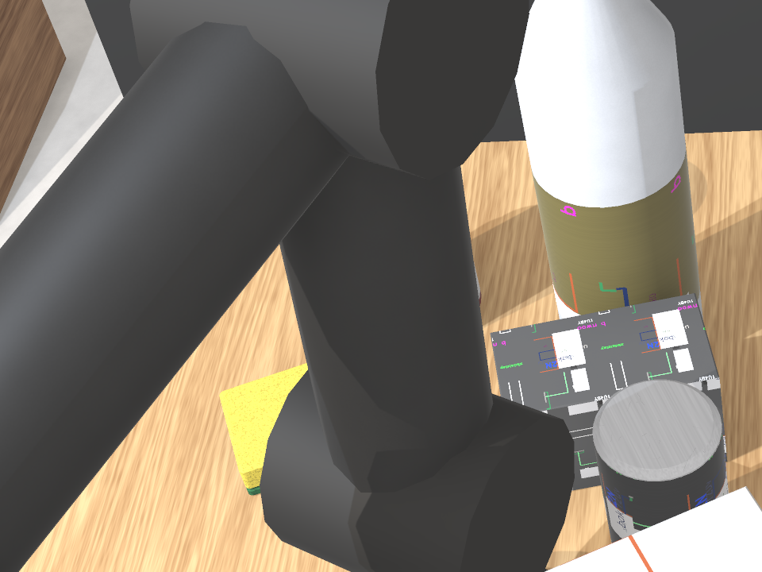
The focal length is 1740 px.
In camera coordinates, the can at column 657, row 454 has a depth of 87.7 cm.
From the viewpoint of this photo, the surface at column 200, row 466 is 109.3 cm away.
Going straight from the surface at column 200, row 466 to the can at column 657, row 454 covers 33.4 cm.
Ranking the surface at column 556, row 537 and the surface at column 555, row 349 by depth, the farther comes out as the surface at column 555, row 349.
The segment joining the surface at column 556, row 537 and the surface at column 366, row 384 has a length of 16.0 cm.
